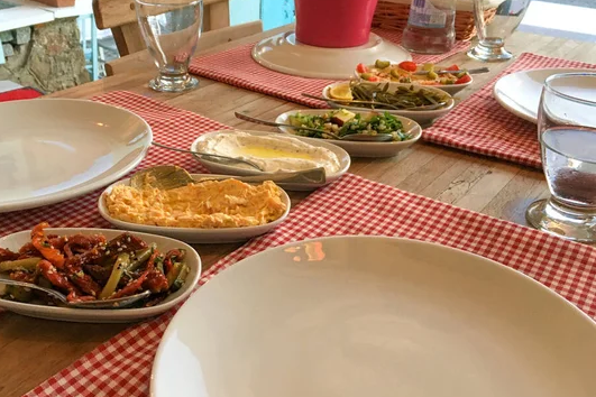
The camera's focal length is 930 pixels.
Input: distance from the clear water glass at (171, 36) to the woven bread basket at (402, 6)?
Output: 44.2 cm.
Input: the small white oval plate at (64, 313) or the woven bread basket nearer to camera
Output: The small white oval plate.
